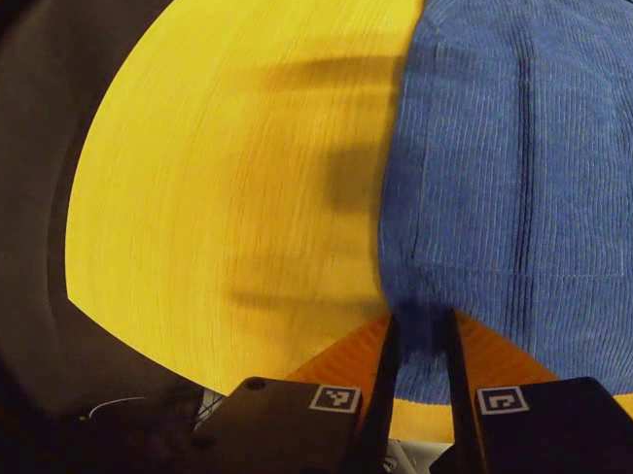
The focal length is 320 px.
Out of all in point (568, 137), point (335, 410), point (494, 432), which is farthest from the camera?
point (568, 137)

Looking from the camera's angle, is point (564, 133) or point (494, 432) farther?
point (564, 133)

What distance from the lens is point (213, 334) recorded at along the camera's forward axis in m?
0.199

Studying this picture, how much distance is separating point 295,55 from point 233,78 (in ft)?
0.174

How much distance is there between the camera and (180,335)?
0.700 feet

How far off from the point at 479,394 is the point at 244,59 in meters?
0.270

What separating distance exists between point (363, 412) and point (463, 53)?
204 millimetres

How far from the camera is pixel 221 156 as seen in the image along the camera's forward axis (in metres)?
0.203

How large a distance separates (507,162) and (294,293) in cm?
14.0

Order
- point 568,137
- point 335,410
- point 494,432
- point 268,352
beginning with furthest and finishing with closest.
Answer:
point 268,352, point 568,137, point 335,410, point 494,432

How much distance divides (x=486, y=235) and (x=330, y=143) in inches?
4.07

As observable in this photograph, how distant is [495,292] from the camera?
12.7cm

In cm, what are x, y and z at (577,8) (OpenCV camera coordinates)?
(16.6, -19.4, 10.4)

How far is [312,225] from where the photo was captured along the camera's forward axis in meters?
0.172

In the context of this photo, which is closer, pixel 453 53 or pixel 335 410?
pixel 335 410

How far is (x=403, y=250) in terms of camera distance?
14.6 cm

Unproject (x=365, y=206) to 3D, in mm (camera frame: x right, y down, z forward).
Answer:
(25, -18, 161)

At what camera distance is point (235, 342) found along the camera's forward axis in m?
0.192

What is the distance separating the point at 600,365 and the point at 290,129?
0.783ft

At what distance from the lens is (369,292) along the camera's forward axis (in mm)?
158

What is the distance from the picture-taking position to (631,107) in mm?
94

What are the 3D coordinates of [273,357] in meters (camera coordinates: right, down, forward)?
(-0.032, 0.083, 0.180)

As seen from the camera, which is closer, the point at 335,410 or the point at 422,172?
the point at 335,410
